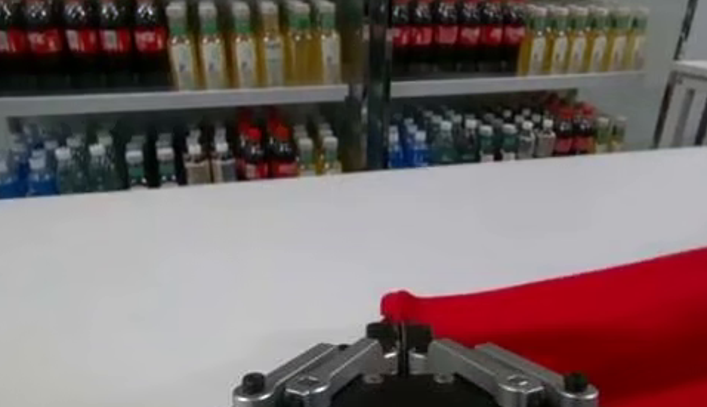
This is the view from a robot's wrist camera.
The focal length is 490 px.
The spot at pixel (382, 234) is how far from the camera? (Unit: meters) 0.42 metres.
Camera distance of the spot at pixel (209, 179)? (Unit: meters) Depth: 1.30 metres.
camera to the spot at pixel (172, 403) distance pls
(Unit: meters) Approximately 0.26 metres.
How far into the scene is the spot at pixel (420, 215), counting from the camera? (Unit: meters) I'd say 0.46 metres.
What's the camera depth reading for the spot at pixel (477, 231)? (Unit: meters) Looks like 0.43 metres.
